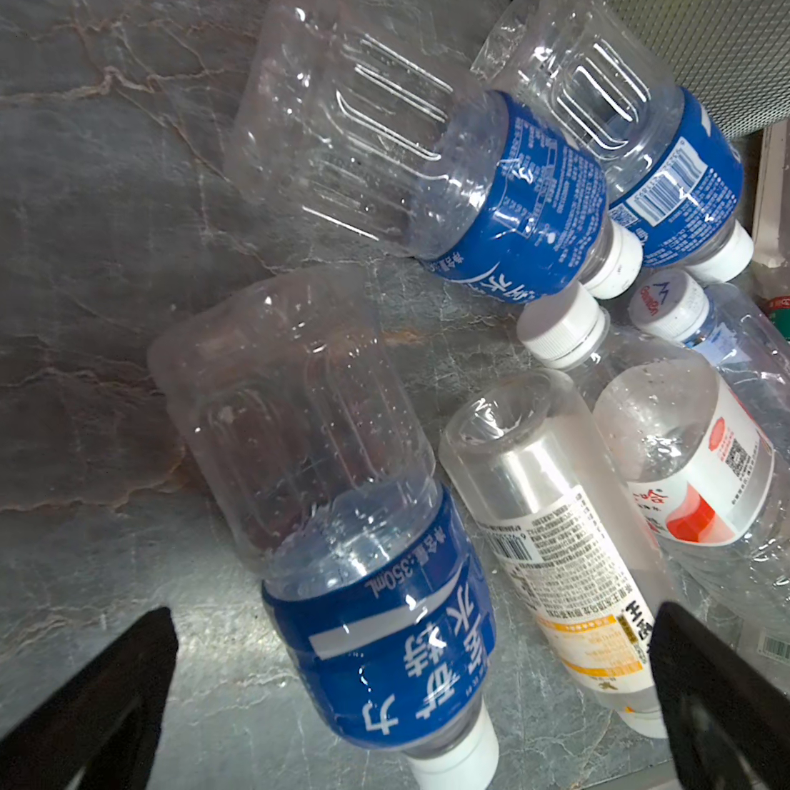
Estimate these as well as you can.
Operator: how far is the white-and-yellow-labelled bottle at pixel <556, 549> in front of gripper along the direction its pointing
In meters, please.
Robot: Along the gripper's pointing direction, the white-and-yellow-labelled bottle at pixel <556, 549> lies ahead of the fingertips by 0.060 meters.
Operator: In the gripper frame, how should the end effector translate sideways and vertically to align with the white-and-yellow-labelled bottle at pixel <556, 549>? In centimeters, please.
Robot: To center the white-and-yellow-labelled bottle at pixel <556, 549> on the tool axis, the gripper moves 5.2 centimeters to the right and 4.3 centimeters down.
